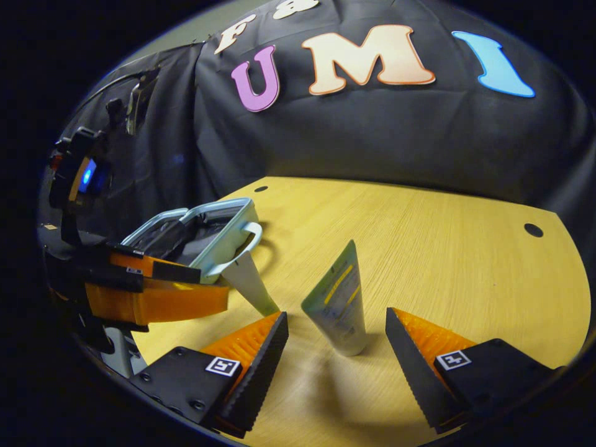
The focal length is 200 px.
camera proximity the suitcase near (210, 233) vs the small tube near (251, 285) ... The small tube.
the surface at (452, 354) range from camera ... 5.1 centimetres.
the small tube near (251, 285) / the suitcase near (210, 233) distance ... 34.1 centimetres.
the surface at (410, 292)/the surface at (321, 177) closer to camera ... The surface at (410, 292).
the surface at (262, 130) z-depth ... 66.6 centimetres.
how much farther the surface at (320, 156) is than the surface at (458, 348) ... 54.1 centimetres.
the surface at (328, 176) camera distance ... 62.3 centimetres.
